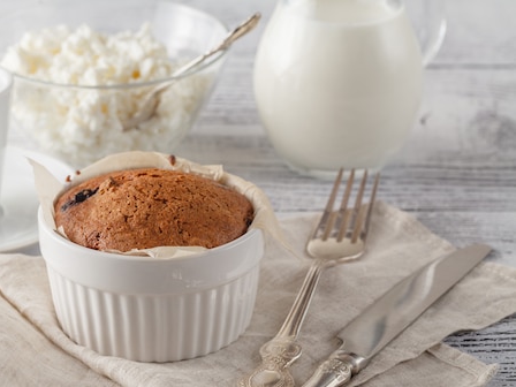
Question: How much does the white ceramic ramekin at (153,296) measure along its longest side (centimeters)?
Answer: 7.8

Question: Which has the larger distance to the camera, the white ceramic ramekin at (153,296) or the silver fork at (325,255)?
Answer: silver fork

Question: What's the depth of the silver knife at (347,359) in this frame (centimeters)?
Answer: 53.6

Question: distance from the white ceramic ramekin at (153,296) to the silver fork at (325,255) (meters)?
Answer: 0.114

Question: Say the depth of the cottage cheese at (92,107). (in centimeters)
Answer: 66.8

